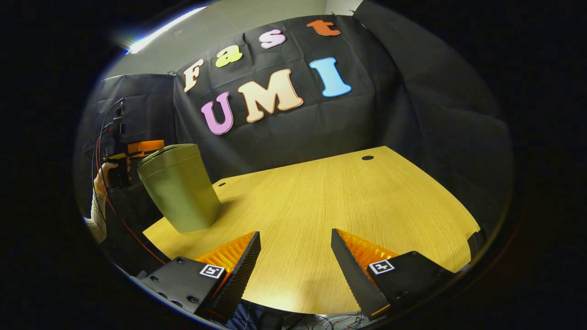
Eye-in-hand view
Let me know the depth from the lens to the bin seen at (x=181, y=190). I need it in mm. Approximately 332 mm.
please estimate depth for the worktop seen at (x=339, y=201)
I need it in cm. Approximately 35.2 cm.
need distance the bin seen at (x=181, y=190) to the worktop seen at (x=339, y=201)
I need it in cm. Approximately 43.2 cm.
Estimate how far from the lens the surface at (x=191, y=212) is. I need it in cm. Approximately 35.3 cm.
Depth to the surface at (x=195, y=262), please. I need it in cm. Approximately 5.9 cm.
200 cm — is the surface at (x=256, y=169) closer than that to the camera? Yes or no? Yes.
